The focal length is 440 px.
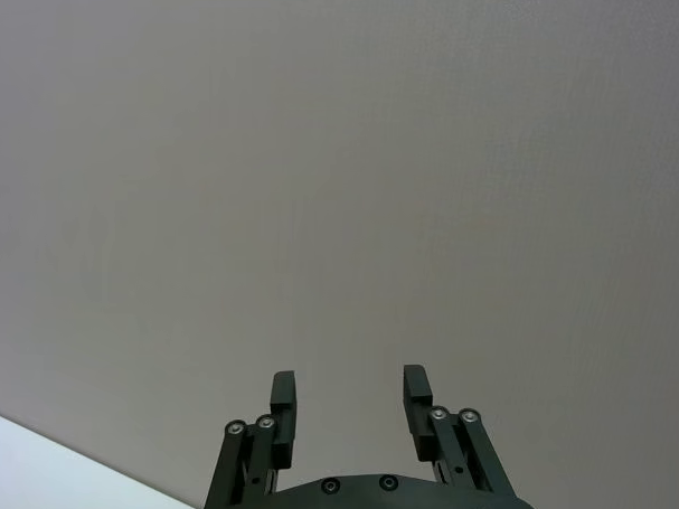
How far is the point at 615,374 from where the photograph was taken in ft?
0.591

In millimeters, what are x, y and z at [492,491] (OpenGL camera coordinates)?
(39, -60, -110)

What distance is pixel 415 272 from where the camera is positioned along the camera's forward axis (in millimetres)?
209

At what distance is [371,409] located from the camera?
0.238 m

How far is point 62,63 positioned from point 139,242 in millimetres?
126

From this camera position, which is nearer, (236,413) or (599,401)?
(599,401)

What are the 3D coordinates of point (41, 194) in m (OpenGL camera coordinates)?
(-0.218, 0.044, -0.321)

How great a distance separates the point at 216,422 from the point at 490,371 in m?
0.187

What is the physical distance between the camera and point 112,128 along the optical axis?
0.277 metres

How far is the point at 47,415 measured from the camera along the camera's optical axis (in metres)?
0.381

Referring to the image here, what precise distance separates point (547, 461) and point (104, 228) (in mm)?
298

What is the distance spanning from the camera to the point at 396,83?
0.193 metres

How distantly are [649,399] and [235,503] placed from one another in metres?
0.166

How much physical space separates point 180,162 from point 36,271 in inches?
7.18

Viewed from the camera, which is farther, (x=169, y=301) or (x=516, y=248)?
(x=169, y=301)

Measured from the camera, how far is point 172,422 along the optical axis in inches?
12.38

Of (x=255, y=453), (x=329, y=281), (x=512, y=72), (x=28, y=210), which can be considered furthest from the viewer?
(x=28, y=210)

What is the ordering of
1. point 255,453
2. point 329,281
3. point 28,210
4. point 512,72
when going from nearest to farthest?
1. point 255,453
2. point 512,72
3. point 329,281
4. point 28,210

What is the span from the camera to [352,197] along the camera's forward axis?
0.704 ft

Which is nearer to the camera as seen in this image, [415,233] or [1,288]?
[415,233]

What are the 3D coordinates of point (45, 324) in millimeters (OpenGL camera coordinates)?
(-238, -57, -354)

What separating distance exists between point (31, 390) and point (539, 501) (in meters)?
0.404

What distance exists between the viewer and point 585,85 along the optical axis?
16.2 cm
